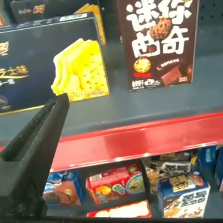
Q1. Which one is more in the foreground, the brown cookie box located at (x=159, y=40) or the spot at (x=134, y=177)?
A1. brown cookie box located at (x=159, y=40)

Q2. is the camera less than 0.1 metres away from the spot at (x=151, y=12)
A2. nope

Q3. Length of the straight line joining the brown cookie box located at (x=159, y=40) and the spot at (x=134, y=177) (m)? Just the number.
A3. 0.401

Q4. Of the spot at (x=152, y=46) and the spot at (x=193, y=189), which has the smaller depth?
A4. spot at (x=152, y=46)

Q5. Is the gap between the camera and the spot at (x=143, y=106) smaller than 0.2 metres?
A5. nope

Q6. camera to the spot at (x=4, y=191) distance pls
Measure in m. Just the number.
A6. 0.069

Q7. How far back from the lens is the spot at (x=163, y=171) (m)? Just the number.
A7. 0.520

